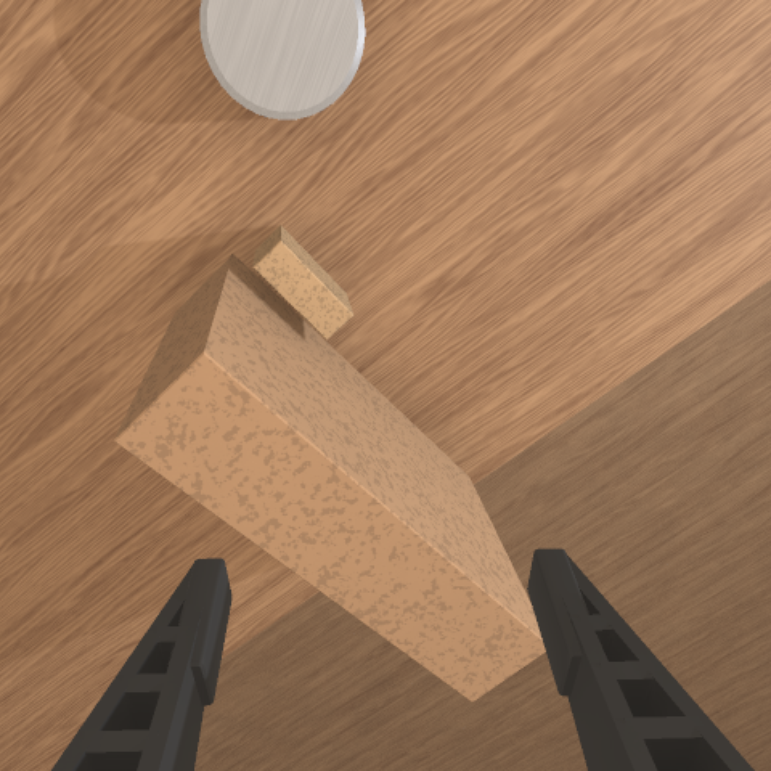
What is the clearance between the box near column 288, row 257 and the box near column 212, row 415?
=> about 0.4 inches
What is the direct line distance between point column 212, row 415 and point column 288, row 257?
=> about 5.2 inches
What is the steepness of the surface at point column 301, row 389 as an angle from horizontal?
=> about 90°
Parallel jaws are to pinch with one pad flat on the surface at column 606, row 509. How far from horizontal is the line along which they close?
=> about 90°
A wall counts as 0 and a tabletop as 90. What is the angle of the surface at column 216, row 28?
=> about 89°
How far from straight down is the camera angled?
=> about 27°
